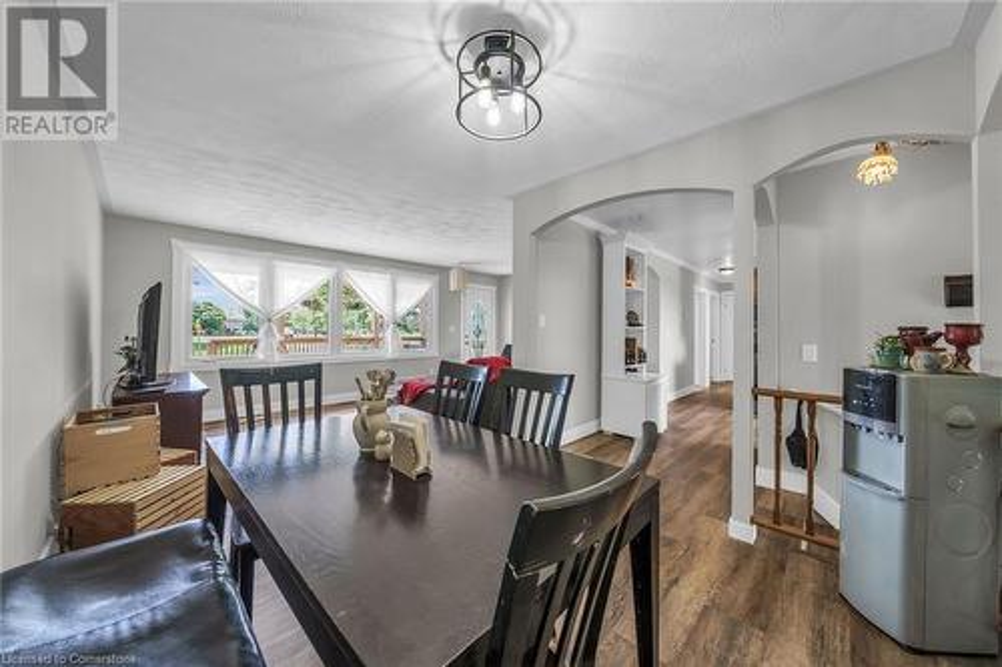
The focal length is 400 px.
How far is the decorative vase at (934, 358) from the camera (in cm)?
164.6
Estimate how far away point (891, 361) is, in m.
1.78
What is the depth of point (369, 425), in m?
1.43
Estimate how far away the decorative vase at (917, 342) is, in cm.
178.0
